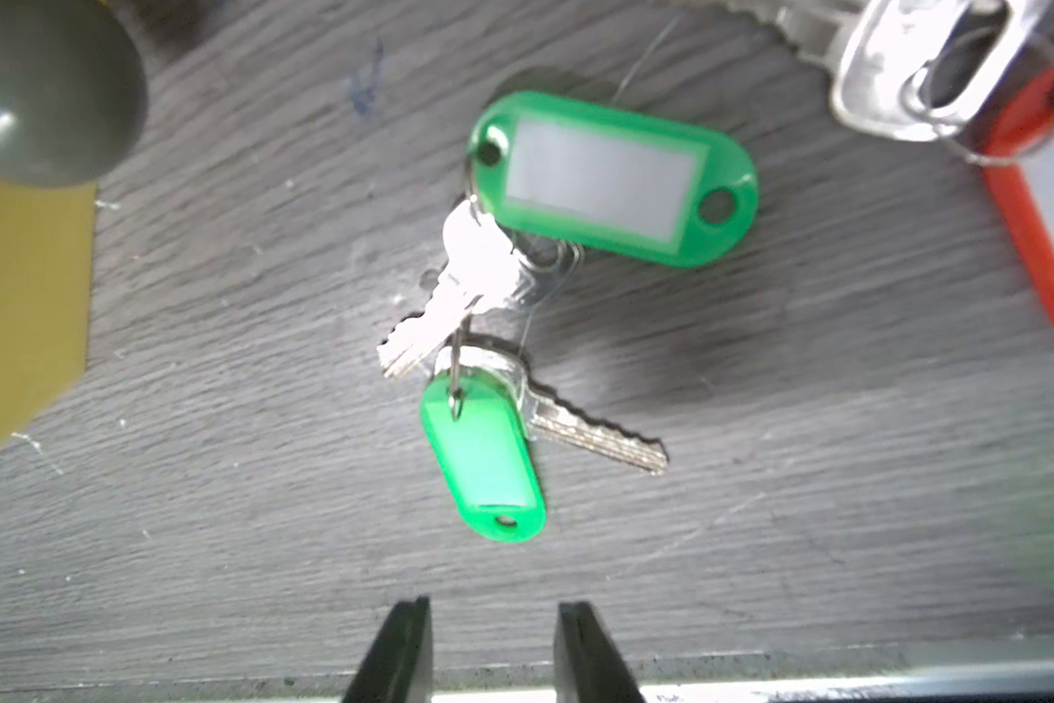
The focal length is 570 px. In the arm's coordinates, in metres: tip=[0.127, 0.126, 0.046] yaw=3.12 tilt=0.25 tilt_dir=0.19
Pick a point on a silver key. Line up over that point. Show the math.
Silver key: at (547, 416)
Where the gripper would land: (553, 451)
Gap right in the image ≈ -0.001 m
Gap up in the image ≈ 0.010 m
Image right, in the arm's axes = (cos(yaw), sin(yaw)) = (cos(3.12), sin(3.12)) = (-1.000, 0.022)
Image up, in the arm's axes = (-sin(yaw), cos(yaw)) = (-0.022, -1.000)
Move = gap right × image right + gap up × image up = -0.001 × (-1.000, 0.022) + 0.010 × (-0.022, -1.000) = (0.001, -0.010) m
Goal = tip + move = (0.127, 0.126) + (0.001, -0.010) = (0.128, 0.116) m
Length of the move = √(0.001² + (-0.010)²) = 0.010 m
Lined up before the move (within 0.02 m)? 0.010 < 0.02, so yes
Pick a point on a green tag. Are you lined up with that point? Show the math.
Green tag: at (593, 175)
Where the gripper would land: (553, 451)
Gap right in the image ≈ 0.005 m
Gap up in the image ≈ 0.061 m
Image right, in the arm's axes = (cos(yaw), sin(yaw)) = (cos(3.12), sin(3.12)) = (-1.000, 0.022)
Image up, in the arm's axes = (-sin(yaw), cos(yaw)) = (-0.022, -1.000)
Move = gap right × image right + gap up × image up = 0.005 × (-1.000, 0.022) + 0.061 × (-0.022, -1.000) = (-0.006, -0.061) m
Goal = tip + move = (0.127, 0.126) + (-0.006, -0.061) = (0.121, 0.065) m
Length of the move = √((-0.006)² + (-0.061)²) = 0.061 m
Lined up (within 0.02 m)? 0.061 ≥ 0.02, so no
